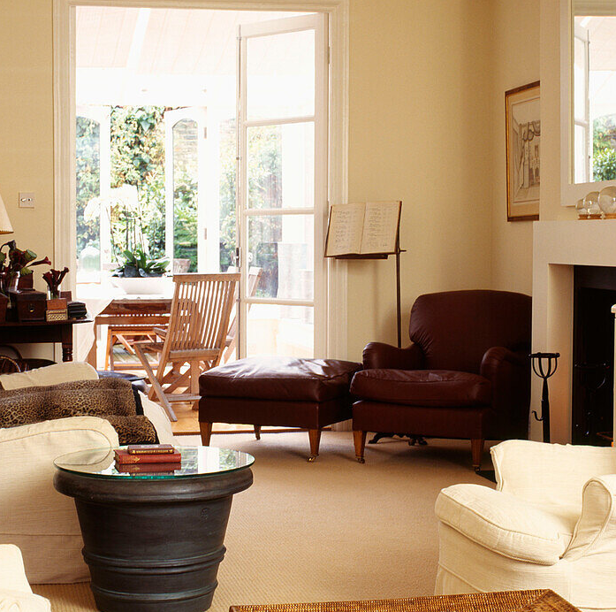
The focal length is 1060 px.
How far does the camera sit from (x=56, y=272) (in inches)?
237

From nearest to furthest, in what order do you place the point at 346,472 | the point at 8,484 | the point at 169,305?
the point at 8,484 < the point at 346,472 < the point at 169,305

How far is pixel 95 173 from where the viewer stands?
1163cm

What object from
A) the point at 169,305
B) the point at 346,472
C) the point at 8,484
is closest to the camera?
the point at 8,484

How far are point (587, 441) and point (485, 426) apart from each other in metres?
0.50

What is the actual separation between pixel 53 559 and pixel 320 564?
98 centimetres

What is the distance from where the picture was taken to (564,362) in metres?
5.59

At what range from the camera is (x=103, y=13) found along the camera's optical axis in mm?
8558

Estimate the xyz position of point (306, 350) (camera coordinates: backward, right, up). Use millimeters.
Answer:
(-6913, -12, -291)

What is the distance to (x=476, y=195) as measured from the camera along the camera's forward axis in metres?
6.95

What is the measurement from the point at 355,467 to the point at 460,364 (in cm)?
94

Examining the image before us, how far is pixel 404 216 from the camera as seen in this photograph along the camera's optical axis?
6.83 m

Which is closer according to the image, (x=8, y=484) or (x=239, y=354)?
(x=8, y=484)

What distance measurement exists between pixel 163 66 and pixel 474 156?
4.34m

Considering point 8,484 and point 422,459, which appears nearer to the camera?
point 8,484

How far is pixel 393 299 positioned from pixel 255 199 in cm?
111

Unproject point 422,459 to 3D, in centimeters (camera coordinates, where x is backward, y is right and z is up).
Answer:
(-596, 64, -86)

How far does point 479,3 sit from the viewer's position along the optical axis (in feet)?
22.7

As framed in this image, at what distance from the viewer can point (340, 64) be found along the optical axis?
6686 millimetres

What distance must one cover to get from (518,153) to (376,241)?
3.37 feet

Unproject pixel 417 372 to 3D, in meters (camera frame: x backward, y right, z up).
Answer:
(-5.78, 0.59, -0.36)

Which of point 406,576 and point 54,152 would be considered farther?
point 54,152

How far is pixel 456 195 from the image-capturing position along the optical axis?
22.7ft
